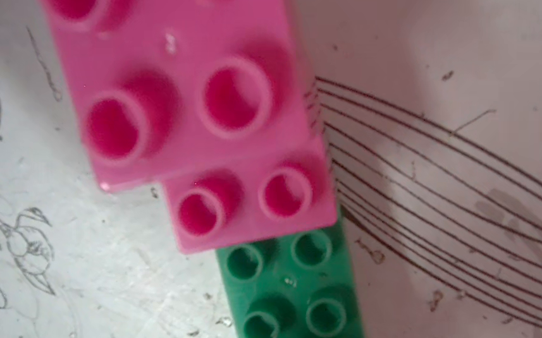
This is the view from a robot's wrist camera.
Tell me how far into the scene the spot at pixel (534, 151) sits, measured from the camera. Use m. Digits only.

0.107

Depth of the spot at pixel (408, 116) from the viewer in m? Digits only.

0.111

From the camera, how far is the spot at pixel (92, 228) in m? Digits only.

0.129

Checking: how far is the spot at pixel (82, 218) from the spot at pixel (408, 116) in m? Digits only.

0.096

